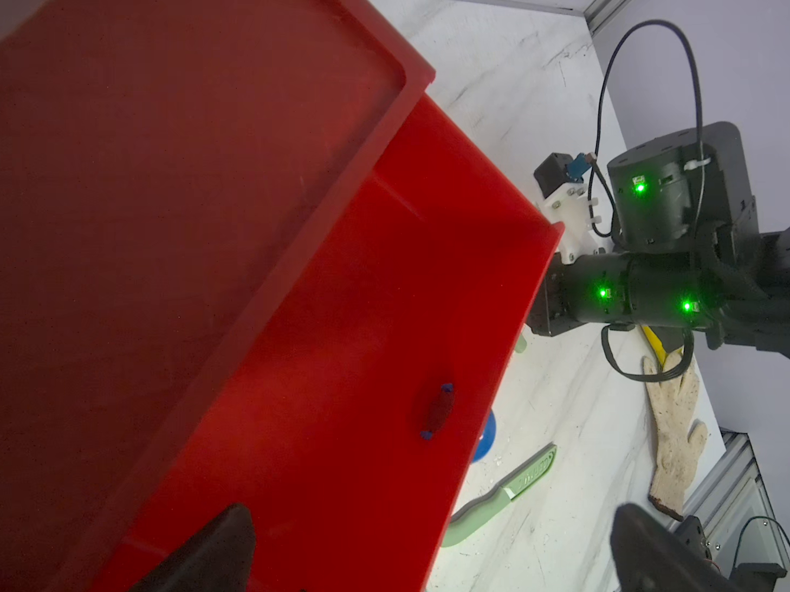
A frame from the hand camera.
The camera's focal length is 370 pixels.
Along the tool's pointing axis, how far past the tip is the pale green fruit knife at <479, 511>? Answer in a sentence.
Projected onto the approach axis, the distance from the fingertips to the pale green fruit knife at <479, 511> comes to 18.1 cm.
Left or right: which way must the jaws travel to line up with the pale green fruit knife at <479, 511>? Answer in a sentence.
To grasp the pale green fruit knife at <479, 511>, the jaws have to slide right.
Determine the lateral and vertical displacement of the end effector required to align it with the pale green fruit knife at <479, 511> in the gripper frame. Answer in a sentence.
To center the pale green fruit knife at <479, 511> on the tool axis, the gripper moves 4.2 cm right and 23.6 cm down.
